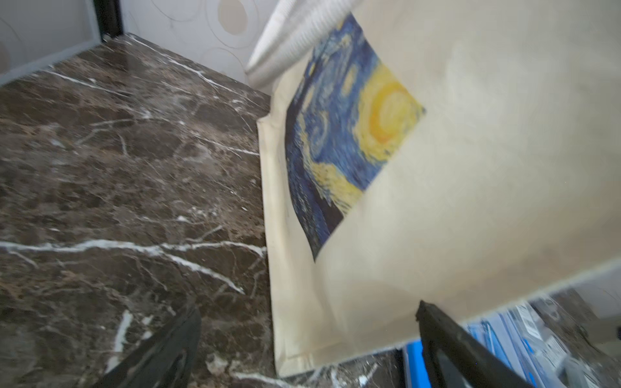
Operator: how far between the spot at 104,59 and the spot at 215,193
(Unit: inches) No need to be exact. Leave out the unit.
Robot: 11
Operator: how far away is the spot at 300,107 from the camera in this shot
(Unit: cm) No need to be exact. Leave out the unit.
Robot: 25
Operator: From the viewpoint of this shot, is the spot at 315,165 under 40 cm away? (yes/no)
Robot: yes
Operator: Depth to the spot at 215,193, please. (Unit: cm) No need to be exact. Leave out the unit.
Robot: 27
